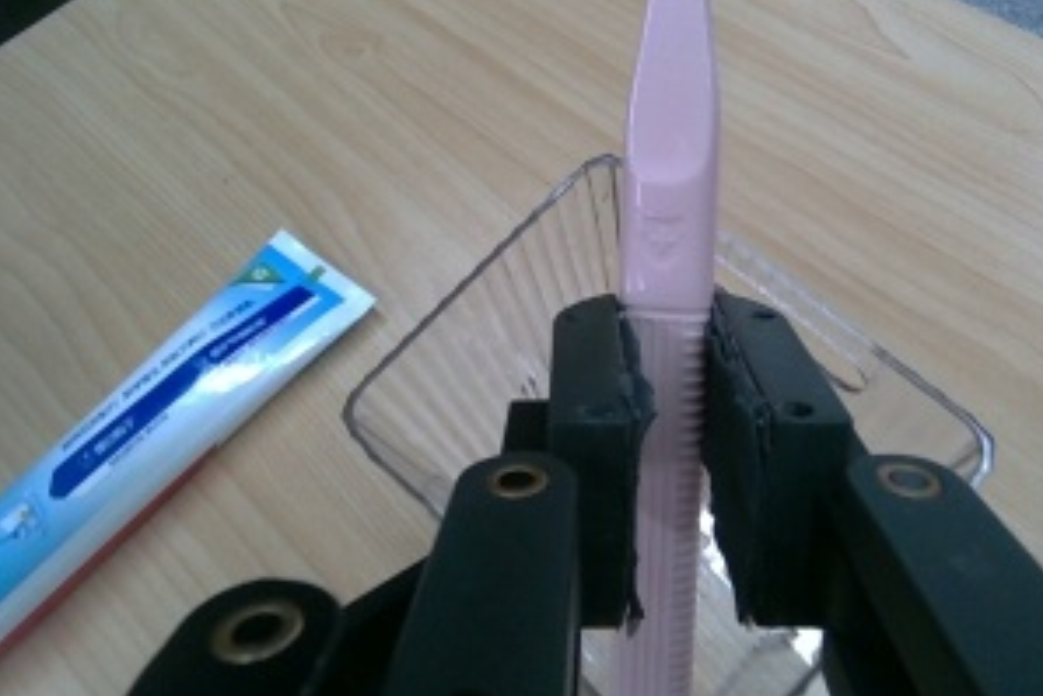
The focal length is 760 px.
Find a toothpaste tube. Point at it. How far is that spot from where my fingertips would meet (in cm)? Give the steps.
Where the fingertips would meet: pixel (657, 358), depth ~ 11.2 cm
Toothpaste tube: pixel (12, 561), depth ~ 24.1 cm
Ahead = object depth - fingertip depth = 24.1 - 11.2 = 12.9 cm
Right of the fingertips ~ -19.5 cm
Down from the fingertips ~ 7.3 cm
Total distance = sqrt(ahead**2 + right**2 + down**2) = sqrt(12.9**2 + (-19.5)**2 + 7.3**2) = 24.5 cm
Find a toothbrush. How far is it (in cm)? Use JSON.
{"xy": [666, 201], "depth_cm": 9.2}
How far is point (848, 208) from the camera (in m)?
0.308
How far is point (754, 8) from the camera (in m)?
0.364
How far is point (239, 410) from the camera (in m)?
0.276
